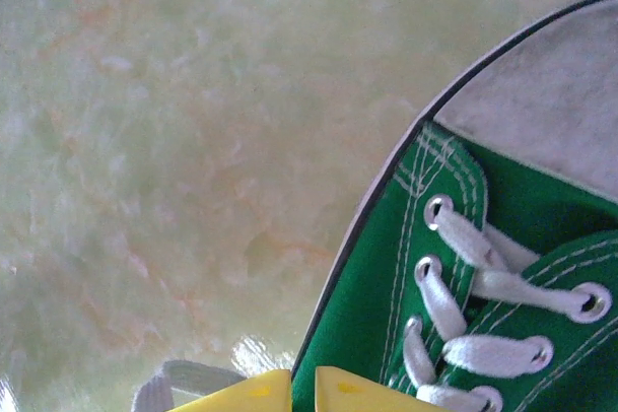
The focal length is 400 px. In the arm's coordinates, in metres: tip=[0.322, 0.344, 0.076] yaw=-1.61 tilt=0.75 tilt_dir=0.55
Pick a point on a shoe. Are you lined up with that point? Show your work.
Shoe: pixel (374, 322)
Where the gripper would land if it went straight down: (353, 365)
Offset right in the picture ~ 0.008 m
Offset up in the picture ~ 0.012 m
Picture right, in the arm's axes = (cos(yaw), sin(yaw)) = (cos(-1.61), sin(-1.61)) = (-0.039, -0.999)
Picture up, in the arm's axes = (-sin(yaw), cos(yaw)) = (0.999, -0.039)
Move = offset right * picture right + offset up * picture up = 0.008 * (-0.039, -0.999) + 0.012 * (0.999, -0.039) = (0.012, -0.008) m
Target = tip + move = (0.322, 0.344) + (0.012, -0.008) = (0.334, 0.336) m
Distance to move = sqrt(0.012**2 + (-0.008)**2) = 0.014 m
Lined up (within 0.02 m)? 0.014 < 0.02, so yes
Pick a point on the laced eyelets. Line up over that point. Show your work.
Laced eyelets: pixel (590, 302)
Where the gripper would land if it went straight down: (353, 365)
Offset right in the picture ~ 0.061 m
Offset up in the picture ~ 0.017 m
Picture right, in the arm's axes = (cos(yaw), sin(yaw)) = (cos(-1.61), sin(-1.61)) = (-0.039, -0.999)
Picture up, in the arm's axes = (-sin(yaw), cos(yaw)) = (0.999, -0.039)
Move = offset right * picture right + offset up * picture up = 0.061 * (-0.039, -0.999) + 0.017 * (0.999, -0.039) = (0.015, -0.062) m
Target = tip + move = (0.322, 0.344) + (0.015, -0.062) = (0.337, 0.282) m
Distance to move = sqrt(0.015**2 + (-0.062)**2) = 0.064 m
Lined up to begin with (within 0.02 m)? 0.064 >= 0.02, so no
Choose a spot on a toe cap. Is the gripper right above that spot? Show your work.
Toe cap: pixel (547, 98)
Where the gripper would land if it went straight down: (353, 365)
Offset right in the picture ~ 0.058 m
Offset up in the picture ~ 0.065 m
Picture right, in the arm's axes = (cos(yaw), sin(yaw)) = (cos(-1.61), sin(-1.61)) = (-0.039, -0.999)
Picture up, in the arm's axes = (-sin(yaw), cos(yaw)) = (0.999, -0.039)
Move = offset right * picture right + offset up * picture up = 0.058 * (-0.039, -0.999) + 0.065 * (0.999, -0.039) = (0.063, -0.060) m
Target = tip + move = (0.322, 0.344) + (0.063, -0.060) = (0.385, 0.284) m
Distance to move = sqrt(0.063**2 + (-0.060)**2) = 0.087 m
Lined up (within 0.02 m)? 0.087 >= 0.02, so no
